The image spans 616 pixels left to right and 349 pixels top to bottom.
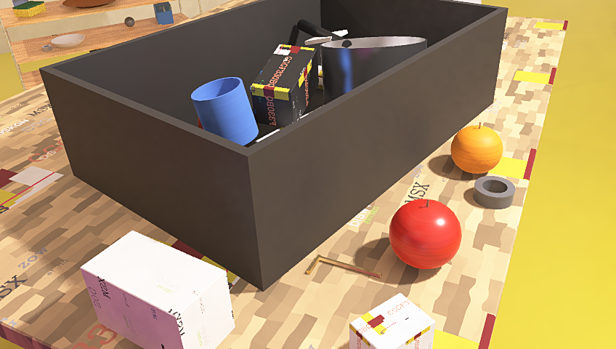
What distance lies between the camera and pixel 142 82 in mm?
823

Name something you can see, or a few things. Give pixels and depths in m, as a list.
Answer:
- box (285, 86): 0.767 m

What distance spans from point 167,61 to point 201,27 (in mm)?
86

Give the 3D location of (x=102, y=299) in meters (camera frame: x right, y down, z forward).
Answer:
(-0.198, 0.120, 0.507)

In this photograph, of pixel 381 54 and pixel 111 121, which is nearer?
pixel 111 121

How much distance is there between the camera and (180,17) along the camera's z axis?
2.356 meters

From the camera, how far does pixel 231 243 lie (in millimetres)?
571

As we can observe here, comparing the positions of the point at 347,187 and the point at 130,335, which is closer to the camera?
the point at 130,335

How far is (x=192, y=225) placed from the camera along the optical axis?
0.611 metres

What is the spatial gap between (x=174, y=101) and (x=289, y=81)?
0.225m

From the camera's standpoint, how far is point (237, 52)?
0.957 meters

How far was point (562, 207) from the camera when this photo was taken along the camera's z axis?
1712 millimetres

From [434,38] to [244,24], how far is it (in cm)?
34.8

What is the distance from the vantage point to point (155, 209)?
25.87 inches

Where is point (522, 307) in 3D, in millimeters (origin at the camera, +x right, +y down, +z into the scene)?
(554, 344, 1355)

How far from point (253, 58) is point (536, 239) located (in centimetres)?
106.9

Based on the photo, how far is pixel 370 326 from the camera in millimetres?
459

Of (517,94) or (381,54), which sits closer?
(381,54)
